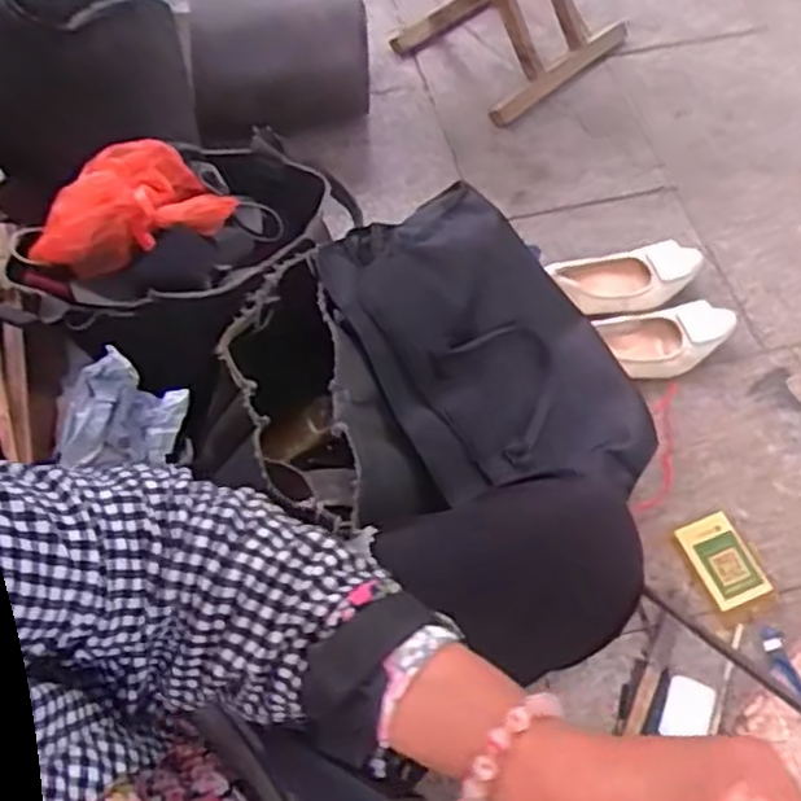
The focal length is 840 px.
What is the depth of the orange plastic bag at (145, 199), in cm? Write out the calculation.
Edge pixels: (28, 258), (210, 187)
True size ≈ 20.2 cm
Apparent size = √((210 - 28)² + (258 - 187)²) = 195 px
Depth = focal length · true size / apparent size = 840 · 20.2 / 195 = 87.0 cm
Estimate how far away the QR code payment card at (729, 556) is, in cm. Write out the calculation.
Edge pixels: (697, 520), (749, 603)
True size ≈ 11.2 cm
Apparent size = √((749 - 697)² + (603 - 520)²) = 98 px
Depth = focal length · true size / apparent size = 840 · 11.2 / 98 = 96.0 cm
